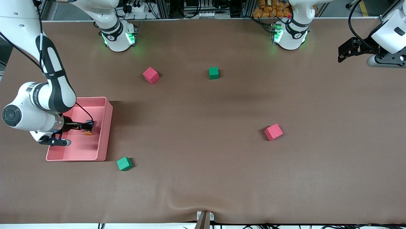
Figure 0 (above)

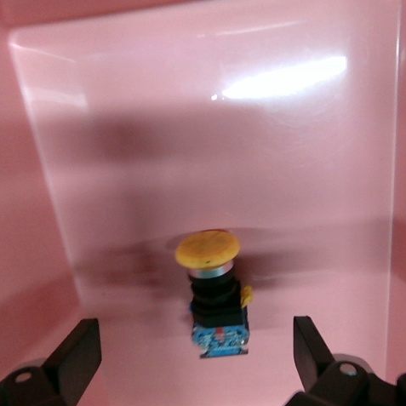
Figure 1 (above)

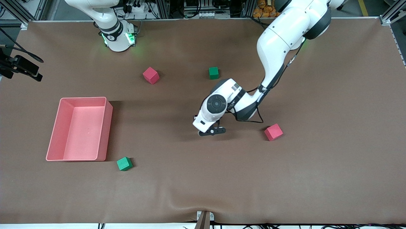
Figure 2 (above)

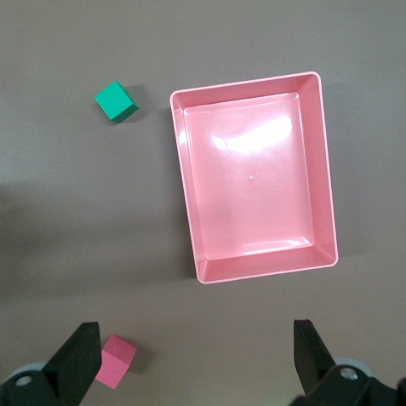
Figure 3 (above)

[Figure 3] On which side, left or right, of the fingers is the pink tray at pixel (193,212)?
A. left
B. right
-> A.
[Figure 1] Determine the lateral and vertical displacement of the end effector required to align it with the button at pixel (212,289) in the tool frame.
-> Right by 7 mm, then up by 7 mm.
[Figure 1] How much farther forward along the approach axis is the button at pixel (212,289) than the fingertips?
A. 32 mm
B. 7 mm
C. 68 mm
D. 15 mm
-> A.
